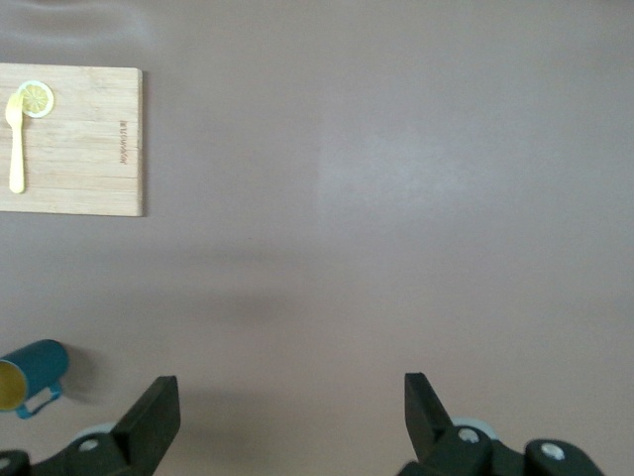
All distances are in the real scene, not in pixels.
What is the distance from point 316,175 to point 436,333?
13.24 inches

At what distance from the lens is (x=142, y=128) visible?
24.78 inches

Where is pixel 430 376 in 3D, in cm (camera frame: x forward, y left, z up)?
(65.9, -19.2, -23.6)

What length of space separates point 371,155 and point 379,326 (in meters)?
0.29

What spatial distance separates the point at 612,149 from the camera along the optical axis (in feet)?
2.02

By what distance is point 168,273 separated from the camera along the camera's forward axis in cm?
65.6

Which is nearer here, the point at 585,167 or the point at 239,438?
the point at 585,167

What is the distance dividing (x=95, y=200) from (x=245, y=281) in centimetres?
28.0

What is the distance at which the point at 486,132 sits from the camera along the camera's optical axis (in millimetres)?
619

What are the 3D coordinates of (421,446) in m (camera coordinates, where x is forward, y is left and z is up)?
(0.131, -0.035, -0.071)

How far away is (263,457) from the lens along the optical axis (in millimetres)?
683

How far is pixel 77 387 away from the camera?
0.68 meters

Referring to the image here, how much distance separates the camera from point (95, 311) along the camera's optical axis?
66.6cm

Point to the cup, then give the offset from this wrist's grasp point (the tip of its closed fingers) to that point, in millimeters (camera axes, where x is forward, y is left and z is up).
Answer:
[35,372], offset (428, 433, -147)

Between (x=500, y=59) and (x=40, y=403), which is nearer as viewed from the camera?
(x=500, y=59)

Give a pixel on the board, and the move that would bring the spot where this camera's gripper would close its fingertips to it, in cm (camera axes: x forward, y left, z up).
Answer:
[79,139], offset (45.7, 38.1, 22.4)

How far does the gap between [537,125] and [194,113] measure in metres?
0.56

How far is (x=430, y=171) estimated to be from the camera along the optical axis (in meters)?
0.63
